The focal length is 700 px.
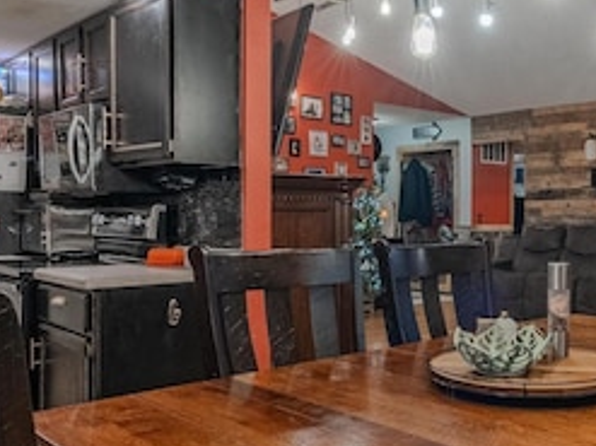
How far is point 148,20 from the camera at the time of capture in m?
3.41

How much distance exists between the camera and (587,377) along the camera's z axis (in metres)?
1.30

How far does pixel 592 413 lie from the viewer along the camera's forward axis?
1.17m

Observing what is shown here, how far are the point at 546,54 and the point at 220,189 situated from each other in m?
4.17

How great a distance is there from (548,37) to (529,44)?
27 cm

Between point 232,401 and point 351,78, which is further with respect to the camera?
point 351,78

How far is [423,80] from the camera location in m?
7.88

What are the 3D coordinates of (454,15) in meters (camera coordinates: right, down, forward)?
(1.49, -1.95, 6.40)

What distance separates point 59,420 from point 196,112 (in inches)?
83.9

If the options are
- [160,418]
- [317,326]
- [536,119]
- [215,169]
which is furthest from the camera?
[536,119]

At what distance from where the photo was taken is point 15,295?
11.5 feet

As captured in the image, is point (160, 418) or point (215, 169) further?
point (215, 169)

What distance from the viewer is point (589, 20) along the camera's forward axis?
18.4 feet

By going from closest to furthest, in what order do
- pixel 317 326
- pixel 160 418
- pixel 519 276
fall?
pixel 160 418 → pixel 317 326 → pixel 519 276

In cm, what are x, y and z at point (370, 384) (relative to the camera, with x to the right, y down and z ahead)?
(16, 34, 148)

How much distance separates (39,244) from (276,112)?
190 cm

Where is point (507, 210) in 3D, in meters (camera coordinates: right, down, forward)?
(2.77, -0.16, 8.81)

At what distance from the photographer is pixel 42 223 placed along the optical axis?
469 cm

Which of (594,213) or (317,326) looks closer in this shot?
(317,326)

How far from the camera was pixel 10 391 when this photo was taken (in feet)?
2.48

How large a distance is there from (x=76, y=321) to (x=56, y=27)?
1925 millimetres

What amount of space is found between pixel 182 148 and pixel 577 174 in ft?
17.1

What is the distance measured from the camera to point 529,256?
658cm
